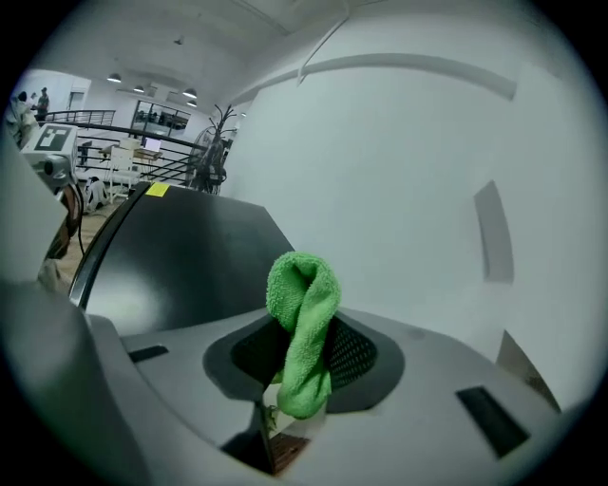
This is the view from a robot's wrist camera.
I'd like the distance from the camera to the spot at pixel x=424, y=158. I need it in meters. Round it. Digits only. 0.36
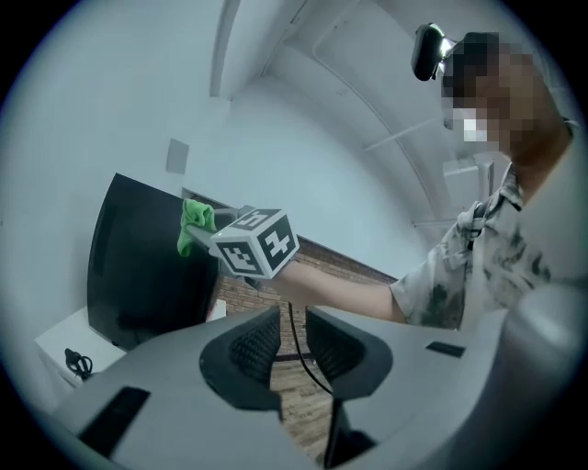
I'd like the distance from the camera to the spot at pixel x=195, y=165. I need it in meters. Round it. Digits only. 0.86
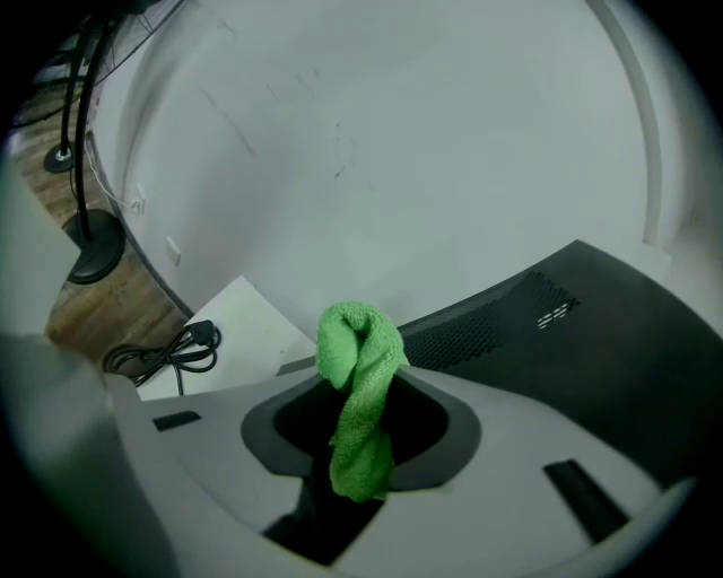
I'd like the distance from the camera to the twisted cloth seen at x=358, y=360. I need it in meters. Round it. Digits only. 0.09
